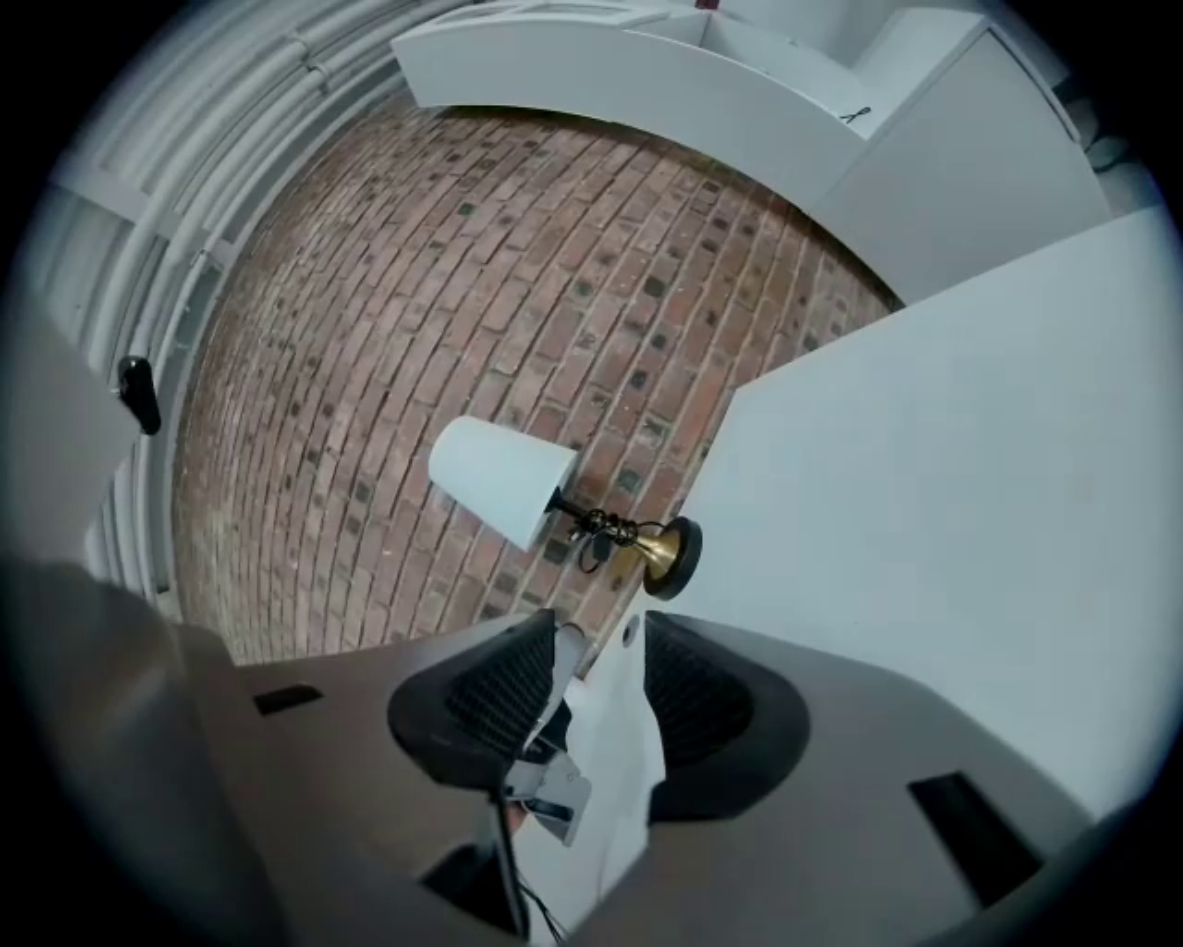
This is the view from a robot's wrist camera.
For my lab report, what is the width of the shade at pixel 503,474, in cm? 12.2 cm
